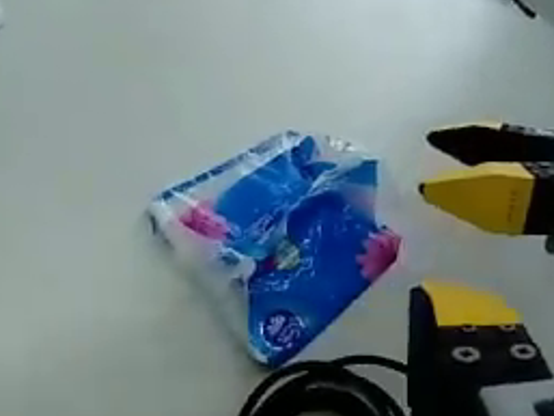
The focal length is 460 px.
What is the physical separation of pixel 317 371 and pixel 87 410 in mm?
110

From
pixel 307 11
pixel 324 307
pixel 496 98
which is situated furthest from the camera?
pixel 496 98

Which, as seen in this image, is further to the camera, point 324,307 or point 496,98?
point 496,98

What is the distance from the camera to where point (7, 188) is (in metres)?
0.194

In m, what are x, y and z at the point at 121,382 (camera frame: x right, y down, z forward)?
(-0.061, 0.079, 0.179)

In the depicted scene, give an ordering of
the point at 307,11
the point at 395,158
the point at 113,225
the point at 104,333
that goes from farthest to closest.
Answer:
the point at 307,11 → the point at 395,158 → the point at 113,225 → the point at 104,333

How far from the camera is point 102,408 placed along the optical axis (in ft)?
0.556

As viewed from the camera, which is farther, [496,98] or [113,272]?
[496,98]

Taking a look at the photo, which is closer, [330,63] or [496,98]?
[330,63]

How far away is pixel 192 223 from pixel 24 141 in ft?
0.328

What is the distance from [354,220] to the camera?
278 mm

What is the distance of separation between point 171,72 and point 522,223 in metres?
0.238

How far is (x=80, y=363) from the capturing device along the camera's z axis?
175 millimetres

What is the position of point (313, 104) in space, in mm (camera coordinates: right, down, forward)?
(30, -80, 350)

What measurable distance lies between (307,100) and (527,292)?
26.2 centimetres

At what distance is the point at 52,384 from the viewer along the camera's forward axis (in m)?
0.163

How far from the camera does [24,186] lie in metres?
0.200

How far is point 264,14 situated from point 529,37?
885mm

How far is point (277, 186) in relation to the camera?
26.9 cm

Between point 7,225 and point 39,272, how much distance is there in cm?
2.8

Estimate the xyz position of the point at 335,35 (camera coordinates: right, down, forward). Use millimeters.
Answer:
(64, -171, 437)

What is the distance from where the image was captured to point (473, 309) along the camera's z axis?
0.348 feet

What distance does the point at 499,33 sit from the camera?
2.626 ft
